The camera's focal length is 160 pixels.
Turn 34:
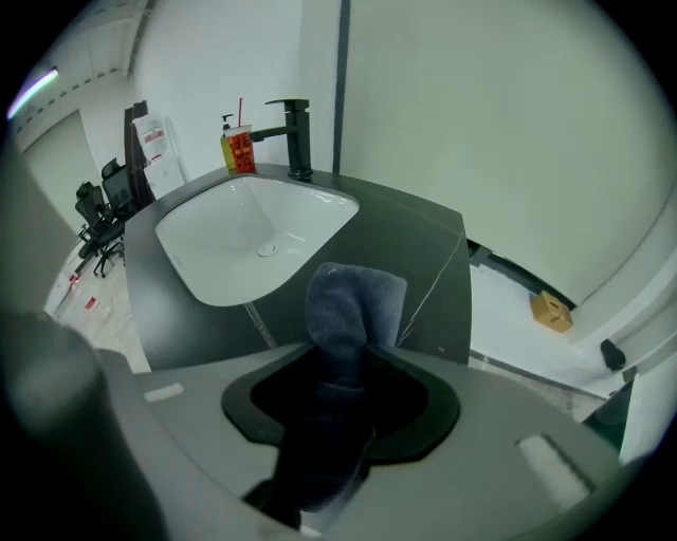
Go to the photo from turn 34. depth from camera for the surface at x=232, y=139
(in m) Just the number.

0.323

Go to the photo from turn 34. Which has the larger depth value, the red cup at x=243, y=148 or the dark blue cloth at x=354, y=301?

red cup

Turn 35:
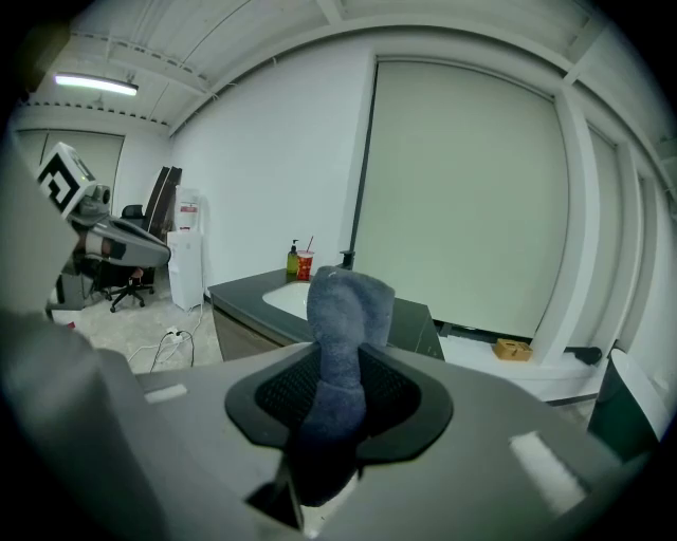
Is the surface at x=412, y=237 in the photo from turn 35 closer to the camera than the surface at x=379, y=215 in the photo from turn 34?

no

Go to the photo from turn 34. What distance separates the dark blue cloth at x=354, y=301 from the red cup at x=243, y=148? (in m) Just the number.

0.529

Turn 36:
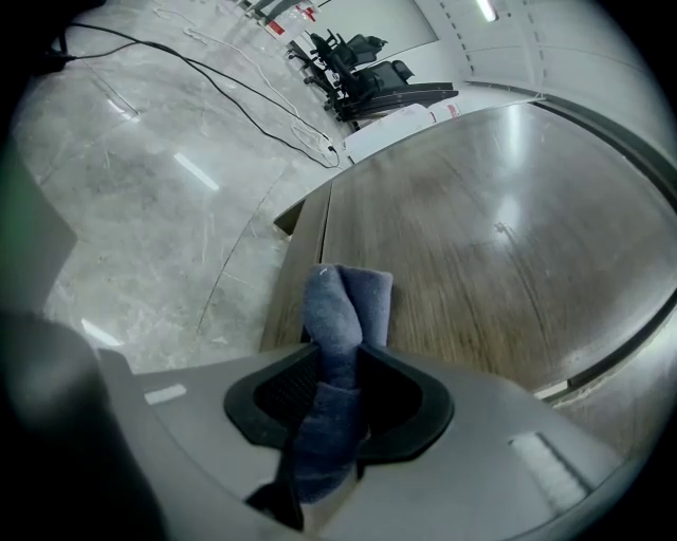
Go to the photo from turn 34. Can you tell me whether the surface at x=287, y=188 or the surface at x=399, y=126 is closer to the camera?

surface at x=287, y=188

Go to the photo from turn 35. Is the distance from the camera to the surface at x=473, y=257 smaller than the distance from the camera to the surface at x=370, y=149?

yes

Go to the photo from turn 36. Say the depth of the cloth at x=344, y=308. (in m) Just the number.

0.110

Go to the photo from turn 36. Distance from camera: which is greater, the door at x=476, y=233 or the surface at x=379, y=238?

surface at x=379, y=238

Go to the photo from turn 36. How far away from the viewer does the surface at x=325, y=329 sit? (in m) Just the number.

0.103

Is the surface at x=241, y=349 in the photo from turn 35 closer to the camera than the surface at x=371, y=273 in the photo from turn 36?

no

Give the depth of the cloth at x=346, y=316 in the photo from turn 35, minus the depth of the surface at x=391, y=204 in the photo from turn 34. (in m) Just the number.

-0.174

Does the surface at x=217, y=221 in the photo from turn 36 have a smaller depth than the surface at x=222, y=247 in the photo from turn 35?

yes

